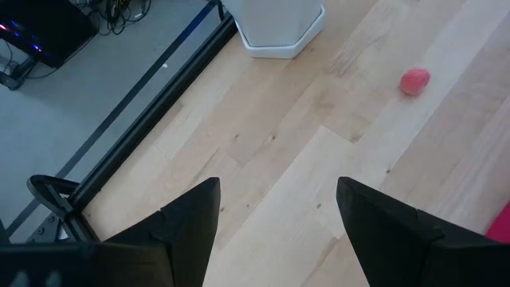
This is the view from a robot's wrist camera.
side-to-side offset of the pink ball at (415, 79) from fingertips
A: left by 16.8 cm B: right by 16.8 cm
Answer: B: right by 16.8 cm
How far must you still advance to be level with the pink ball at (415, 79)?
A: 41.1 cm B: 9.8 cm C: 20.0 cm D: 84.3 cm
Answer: C: 20.0 cm
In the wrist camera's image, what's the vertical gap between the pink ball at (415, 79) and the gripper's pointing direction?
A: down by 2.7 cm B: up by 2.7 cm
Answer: B: up by 2.7 cm
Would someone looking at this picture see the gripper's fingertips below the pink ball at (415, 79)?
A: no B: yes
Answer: B: yes
